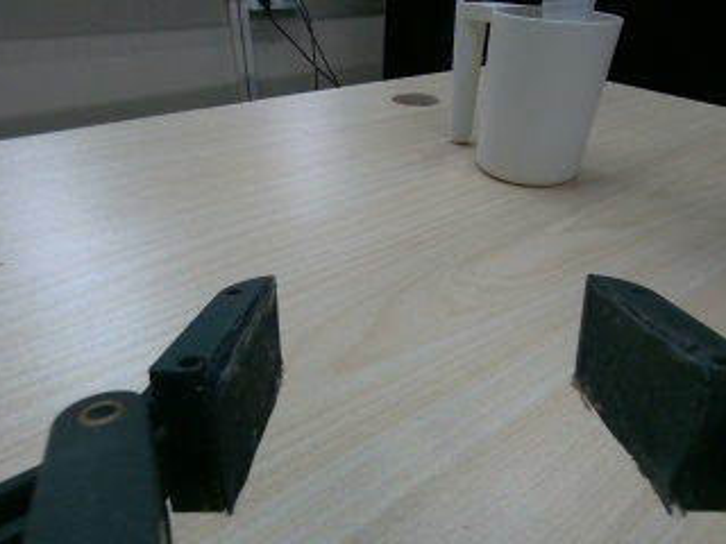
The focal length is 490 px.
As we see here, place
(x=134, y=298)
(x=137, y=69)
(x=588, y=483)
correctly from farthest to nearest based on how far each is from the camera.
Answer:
(x=137, y=69), (x=134, y=298), (x=588, y=483)

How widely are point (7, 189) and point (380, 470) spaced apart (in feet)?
0.95

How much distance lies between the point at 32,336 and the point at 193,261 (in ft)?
0.23

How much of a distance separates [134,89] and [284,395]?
5.082ft

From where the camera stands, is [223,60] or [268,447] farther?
[223,60]

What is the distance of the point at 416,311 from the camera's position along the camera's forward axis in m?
0.20

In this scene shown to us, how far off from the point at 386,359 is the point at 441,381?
0.02 m

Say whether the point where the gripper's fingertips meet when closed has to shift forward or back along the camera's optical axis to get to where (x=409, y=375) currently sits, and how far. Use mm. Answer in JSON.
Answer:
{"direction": "forward", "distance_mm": 62}

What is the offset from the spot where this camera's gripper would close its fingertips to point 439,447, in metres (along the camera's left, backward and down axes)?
(-0.007, -0.037, 0.046)

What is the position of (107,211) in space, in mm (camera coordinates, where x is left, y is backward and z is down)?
(141, -280, -33)

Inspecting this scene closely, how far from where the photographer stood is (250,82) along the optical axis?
1.61m

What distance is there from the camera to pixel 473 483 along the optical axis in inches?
5.47

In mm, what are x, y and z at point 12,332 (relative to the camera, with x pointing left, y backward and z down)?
(133, -194, 23)

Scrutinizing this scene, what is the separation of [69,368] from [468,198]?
220mm

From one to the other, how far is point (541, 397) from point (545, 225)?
0.429ft

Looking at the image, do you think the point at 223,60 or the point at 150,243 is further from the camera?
the point at 223,60

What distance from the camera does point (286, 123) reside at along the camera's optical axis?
16.50 inches

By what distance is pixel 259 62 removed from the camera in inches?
62.83

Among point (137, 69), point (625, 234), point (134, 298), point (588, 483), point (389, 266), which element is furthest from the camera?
point (137, 69)

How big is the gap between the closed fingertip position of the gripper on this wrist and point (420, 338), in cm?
8.1

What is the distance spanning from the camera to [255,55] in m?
1.58

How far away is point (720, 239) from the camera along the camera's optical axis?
10.09 inches

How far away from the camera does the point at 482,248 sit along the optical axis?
24.7 cm

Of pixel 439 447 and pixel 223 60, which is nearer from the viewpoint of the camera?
pixel 439 447

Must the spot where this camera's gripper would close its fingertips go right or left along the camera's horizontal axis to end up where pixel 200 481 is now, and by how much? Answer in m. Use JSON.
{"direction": "left", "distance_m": 0.040}

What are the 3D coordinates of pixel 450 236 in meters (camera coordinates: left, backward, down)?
(-0.046, -0.258, -0.019)

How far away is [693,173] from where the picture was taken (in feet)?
1.08
